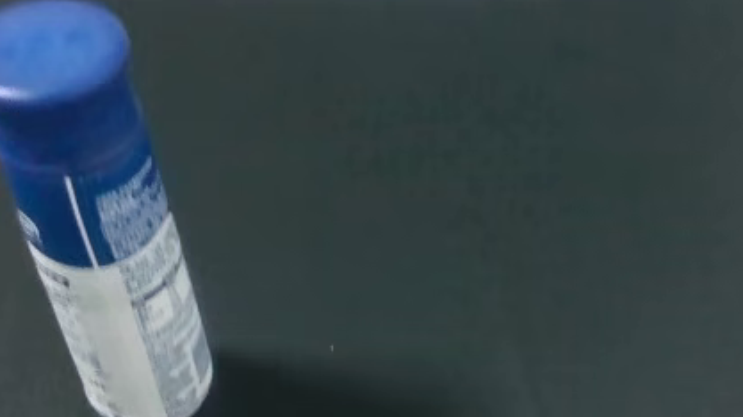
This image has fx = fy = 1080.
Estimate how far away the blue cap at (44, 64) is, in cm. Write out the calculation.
Physical span ≈ 5.4 cm
Endpoints: (35, 1), (59, 169)
Span in pixels = sqrt((59 - 35)^2 + (169 - 1)^2) = 170 px
Distance from the camera = focal length * physical span / span in pixels = 1080 * 5.4 / 170 = 34.3 cm
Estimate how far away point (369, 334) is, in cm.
49.3
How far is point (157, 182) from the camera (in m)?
0.372
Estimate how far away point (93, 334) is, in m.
0.400
